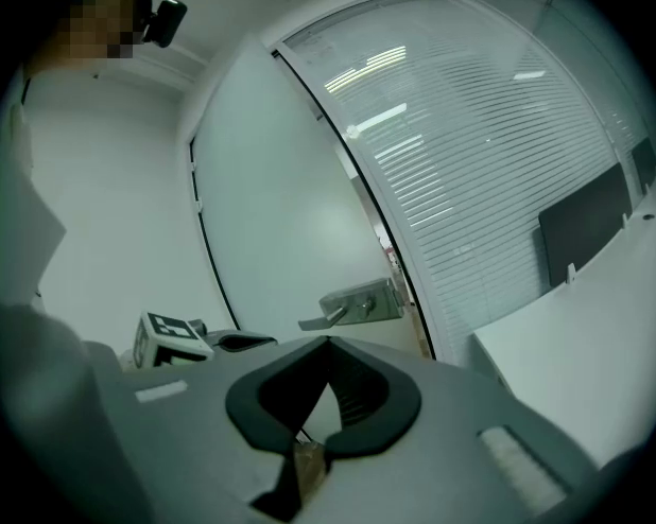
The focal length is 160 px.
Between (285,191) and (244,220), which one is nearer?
(285,191)

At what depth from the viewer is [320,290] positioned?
54.6 cm

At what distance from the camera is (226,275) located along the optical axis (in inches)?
28.50

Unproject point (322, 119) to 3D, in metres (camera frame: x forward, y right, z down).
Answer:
(0.441, -0.021, -0.490)

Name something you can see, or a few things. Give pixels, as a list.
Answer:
- handle [346,310]

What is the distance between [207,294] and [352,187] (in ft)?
2.82

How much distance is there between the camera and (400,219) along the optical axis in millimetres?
401

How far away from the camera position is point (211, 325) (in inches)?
27.80

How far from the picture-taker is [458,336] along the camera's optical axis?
1.284 ft

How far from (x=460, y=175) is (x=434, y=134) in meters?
0.14

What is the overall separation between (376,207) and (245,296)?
2.176ft

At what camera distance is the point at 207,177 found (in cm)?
69.5

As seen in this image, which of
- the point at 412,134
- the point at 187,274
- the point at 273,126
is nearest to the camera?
the point at 412,134

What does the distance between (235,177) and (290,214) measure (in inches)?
14.39

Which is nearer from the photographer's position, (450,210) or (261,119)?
(450,210)

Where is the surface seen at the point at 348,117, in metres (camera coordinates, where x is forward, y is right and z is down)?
(0.403, 0.065, -0.461)

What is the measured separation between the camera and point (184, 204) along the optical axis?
742 millimetres

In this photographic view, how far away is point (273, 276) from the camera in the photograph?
0.61 metres
